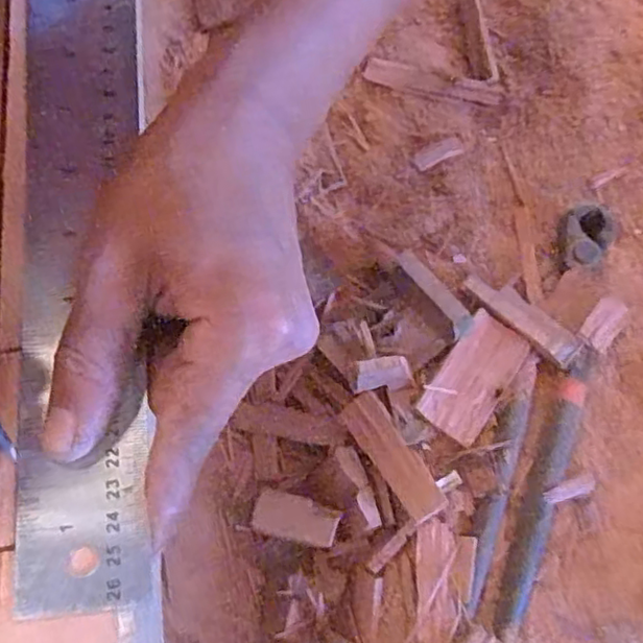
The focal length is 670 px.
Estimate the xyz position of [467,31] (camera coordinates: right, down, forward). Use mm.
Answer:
(85, -169, 406)

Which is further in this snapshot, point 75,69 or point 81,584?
point 75,69

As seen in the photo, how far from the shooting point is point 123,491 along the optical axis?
0.671 feet

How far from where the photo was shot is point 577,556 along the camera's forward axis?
12.21 inches

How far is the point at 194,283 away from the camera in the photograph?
0.636 ft

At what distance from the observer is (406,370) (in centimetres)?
31.7

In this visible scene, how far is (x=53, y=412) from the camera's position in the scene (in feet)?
0.660

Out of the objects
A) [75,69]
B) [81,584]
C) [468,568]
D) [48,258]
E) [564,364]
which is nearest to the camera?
[81,584]

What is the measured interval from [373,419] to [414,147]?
160mm

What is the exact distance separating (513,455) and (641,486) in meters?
0.071

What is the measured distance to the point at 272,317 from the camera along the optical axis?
0.191m

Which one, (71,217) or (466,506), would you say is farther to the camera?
(466,506)

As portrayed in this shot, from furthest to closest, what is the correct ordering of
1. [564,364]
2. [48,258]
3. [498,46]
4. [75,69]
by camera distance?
[498,46], [564,364], [75,69], [48,258]

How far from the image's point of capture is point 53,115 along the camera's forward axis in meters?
0.249

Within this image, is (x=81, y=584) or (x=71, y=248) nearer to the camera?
(x=81, y=584)

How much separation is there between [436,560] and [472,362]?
94 millimetres

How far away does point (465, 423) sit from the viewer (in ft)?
1.040

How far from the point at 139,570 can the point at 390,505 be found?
0.136 m

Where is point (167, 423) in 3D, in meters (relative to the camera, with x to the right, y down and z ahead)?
(-0.045, 0.030, 0.195)

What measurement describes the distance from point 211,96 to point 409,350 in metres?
0.161

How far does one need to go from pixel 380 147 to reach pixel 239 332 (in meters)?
0.223

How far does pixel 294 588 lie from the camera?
0.299 meters

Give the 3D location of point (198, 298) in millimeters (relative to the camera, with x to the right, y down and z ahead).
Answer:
(-36, -6, 193)
